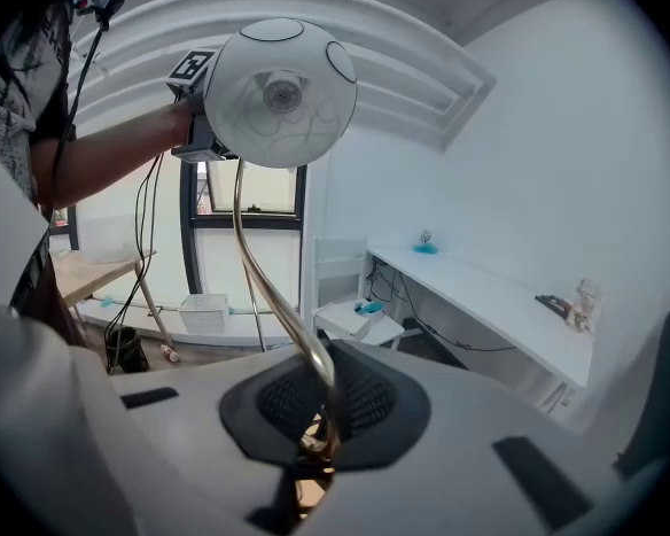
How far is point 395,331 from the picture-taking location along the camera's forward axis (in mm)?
887

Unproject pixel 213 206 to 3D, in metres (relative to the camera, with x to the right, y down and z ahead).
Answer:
(-1.117, -0.564, 1.336)

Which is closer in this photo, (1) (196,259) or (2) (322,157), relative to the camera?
(2) (322,157)

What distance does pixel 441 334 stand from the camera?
4.020ft

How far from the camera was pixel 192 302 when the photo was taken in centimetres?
112.9

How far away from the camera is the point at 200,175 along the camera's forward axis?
3.516 ft

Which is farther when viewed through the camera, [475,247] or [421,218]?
[421,218]

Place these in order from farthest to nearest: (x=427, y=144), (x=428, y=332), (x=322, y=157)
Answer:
(x=428, y=332) > (x=427, y=144) > (x=322, y=157)

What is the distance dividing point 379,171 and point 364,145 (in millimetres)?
201

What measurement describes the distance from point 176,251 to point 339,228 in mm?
1292

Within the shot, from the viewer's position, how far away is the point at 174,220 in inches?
39.23

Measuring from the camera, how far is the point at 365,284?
127.0cm

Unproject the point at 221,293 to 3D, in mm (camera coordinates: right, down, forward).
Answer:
(-966, 226, 1319)

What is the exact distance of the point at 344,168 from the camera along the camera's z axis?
997 millimetres

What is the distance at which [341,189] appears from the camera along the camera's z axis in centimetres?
103.7

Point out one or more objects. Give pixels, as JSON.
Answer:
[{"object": "heavy globe shade", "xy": [281, 92]}]

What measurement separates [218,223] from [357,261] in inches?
41.86

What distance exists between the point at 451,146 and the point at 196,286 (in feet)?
7.60
